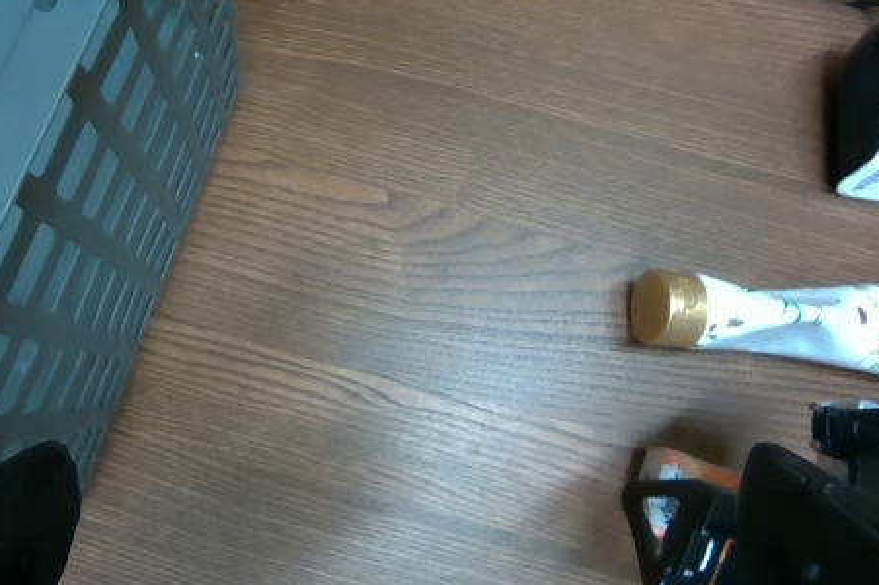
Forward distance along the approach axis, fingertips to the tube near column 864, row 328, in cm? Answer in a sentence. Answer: Looking down the gripper's axis, the fingertips are behind the tube near column 864, row 328 by 25.8 cm.
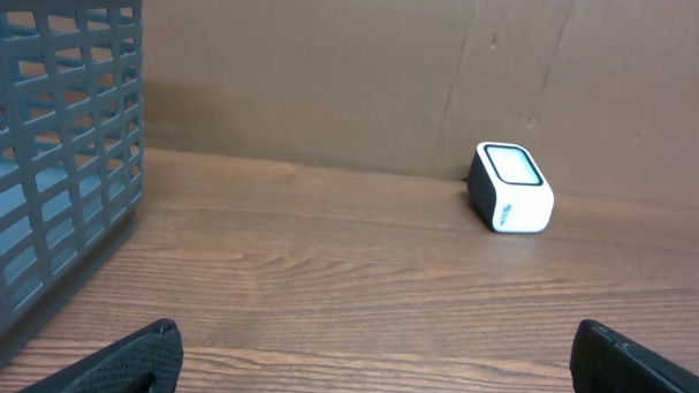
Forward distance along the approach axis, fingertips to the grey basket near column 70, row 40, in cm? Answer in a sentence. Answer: Looking down the gripper's axis, the fingertips are behind the grey basket near column 70, row 40 by 18.9 cm.
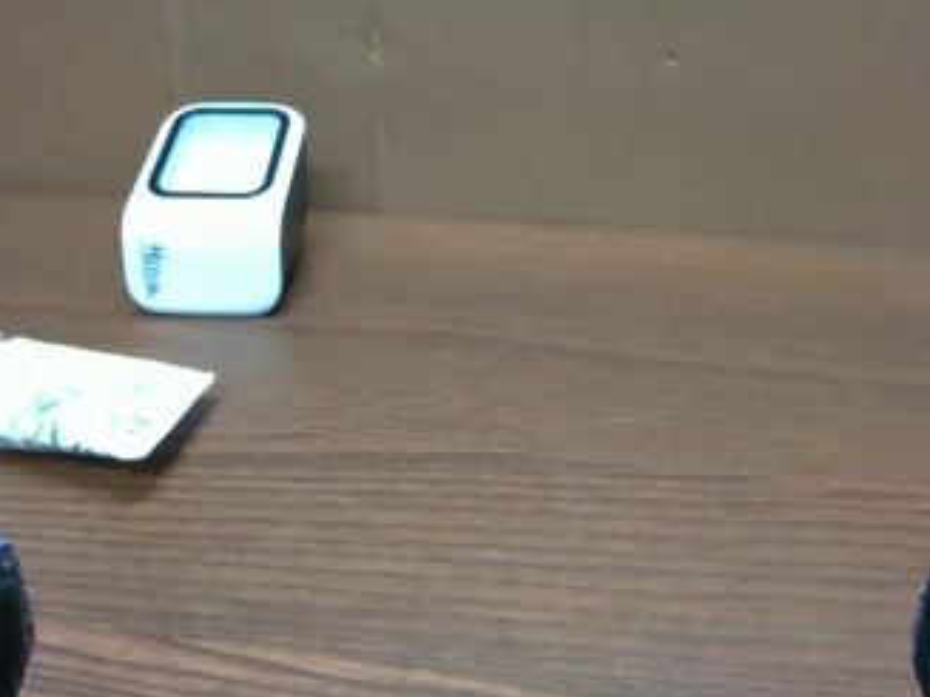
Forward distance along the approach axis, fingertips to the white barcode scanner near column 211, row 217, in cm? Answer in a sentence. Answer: Looking down the gripper's axis, the fingertips are behind the white barcode scanner near column 211, row 217 by 39.7 cm.
